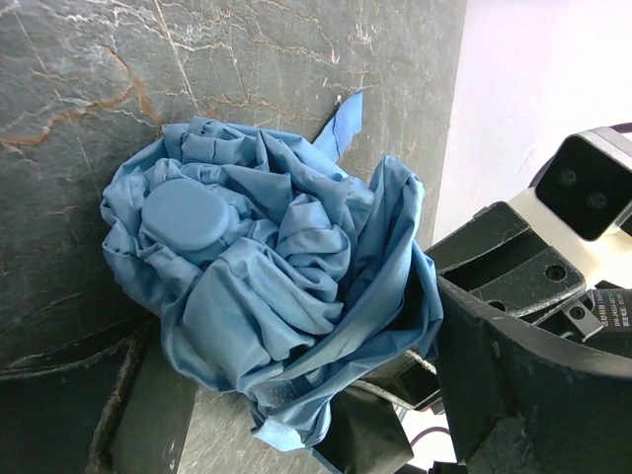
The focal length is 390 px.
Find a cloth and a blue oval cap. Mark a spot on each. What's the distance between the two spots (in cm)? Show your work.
Cloth: at (303, 298), depth ~ 8.8 cm
Blue oval cap: at (183, 212), depth ~ 8.7 cm
Difference in the image plane ~ 3.3 cm
Depth difference = 8.8 - 8.7 = 0.1 cm
Straight-line distance = sqrt(difference in the image plane**2 + depth difference**2) = sqrt(3.3**2 + 0.1**2) = 3.3 cm
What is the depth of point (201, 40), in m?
0.13
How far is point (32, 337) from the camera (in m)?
0.09
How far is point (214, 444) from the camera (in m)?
0.17
